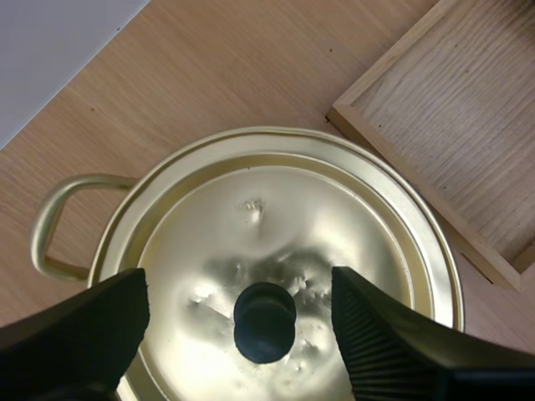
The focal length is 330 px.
Q1. Roughly how long would you say the black knob is? (in millimeters) Digits only.
A1. 34

Q2. Check which of the round golden lid and the black knob is farther from the camera.
A2. round golden lid

Q3. width of the black knob? (in millimeters) Digits only.
A3. 24

